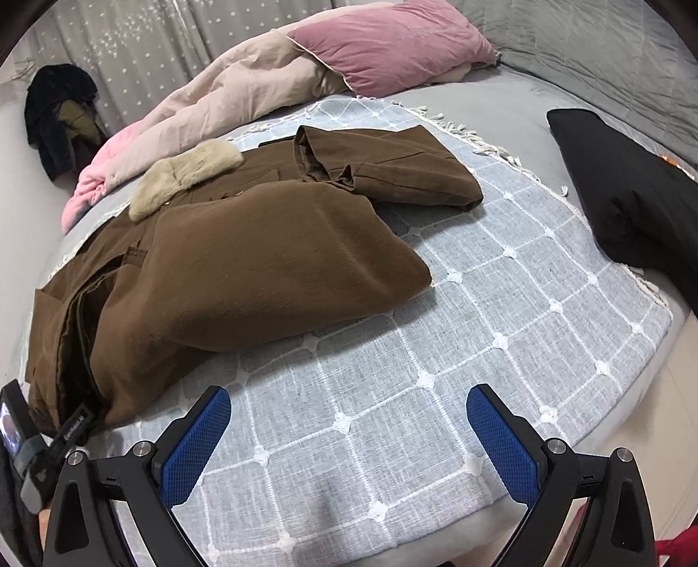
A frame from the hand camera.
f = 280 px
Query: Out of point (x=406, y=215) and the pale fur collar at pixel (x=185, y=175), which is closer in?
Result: That would be point (x=406, y=215).
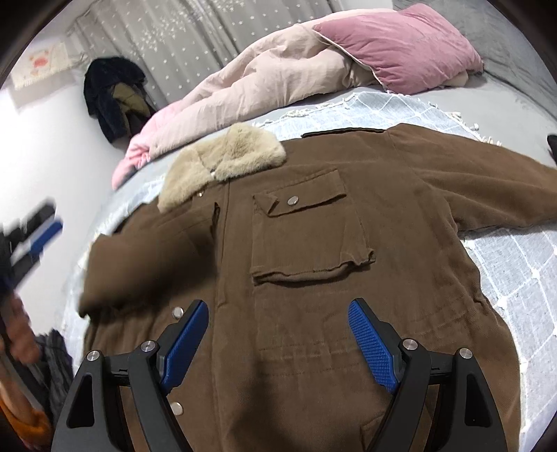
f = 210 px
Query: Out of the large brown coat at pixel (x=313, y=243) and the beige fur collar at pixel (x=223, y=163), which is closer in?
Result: That would be the large brown coat.
